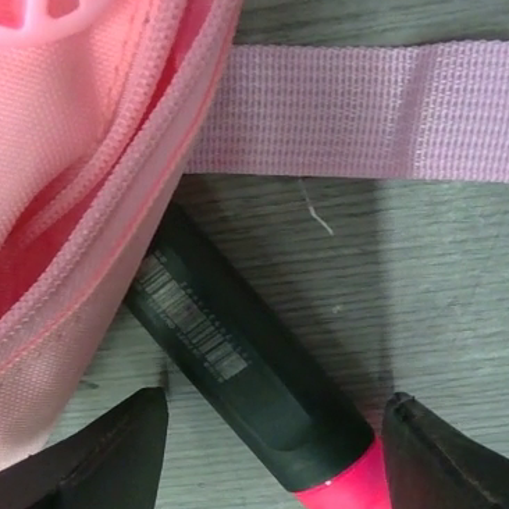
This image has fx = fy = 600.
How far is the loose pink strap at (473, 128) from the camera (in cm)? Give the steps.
Physical size ≈ 2.7 cm
Endpoints: (472, 180), (477, 41)
Size in pixels = √((477 − 472)² + (180 − 41)²) = 139 px
Depth = focal length × physical size ÷ size in pixels = 600 × 2.7 ÷ 139 = 11.7 cm
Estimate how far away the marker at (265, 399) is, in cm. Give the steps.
Physical size ≈ 2.5 cm
Endpoints: (231, 429), (313, 357)
Size in pixels = √((313 − 231)² + (429 − 357)²) = 109 px
Depth = focal length × physical size ÷ size in pixels = 600 × 2.5 ÷ 109 = 13.8 cm
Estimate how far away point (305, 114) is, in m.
0.124
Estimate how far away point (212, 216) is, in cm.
13.5
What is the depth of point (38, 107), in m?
0.093
